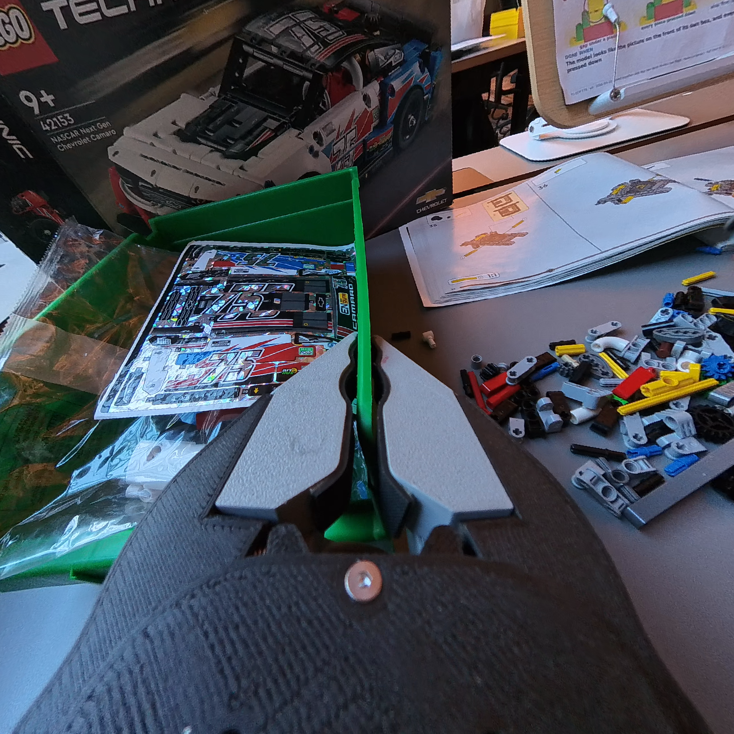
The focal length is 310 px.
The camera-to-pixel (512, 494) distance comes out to 7 centimeters.
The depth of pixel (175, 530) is 6 centimeters.
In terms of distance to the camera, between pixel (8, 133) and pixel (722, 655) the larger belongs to pixel (8, 133).
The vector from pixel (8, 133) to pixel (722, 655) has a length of 51 centimeters.
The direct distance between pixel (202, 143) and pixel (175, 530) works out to 35 centimeters.
